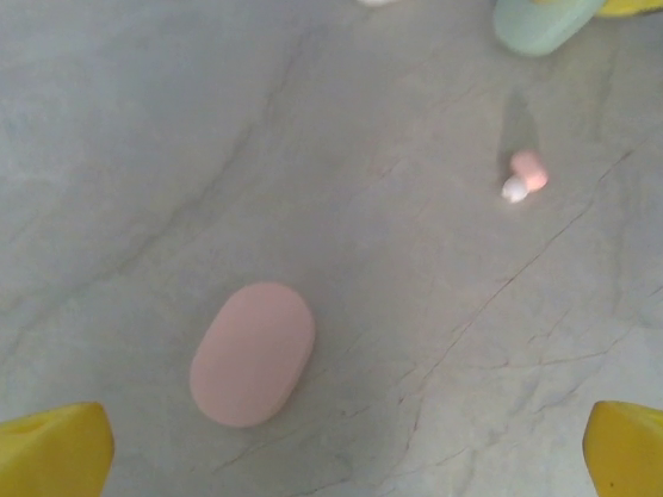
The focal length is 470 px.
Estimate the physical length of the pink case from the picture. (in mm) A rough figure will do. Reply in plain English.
Looks like 58mm.
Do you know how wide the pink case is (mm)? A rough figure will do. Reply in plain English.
41mm
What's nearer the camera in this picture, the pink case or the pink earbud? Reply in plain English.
The pink case is in front.
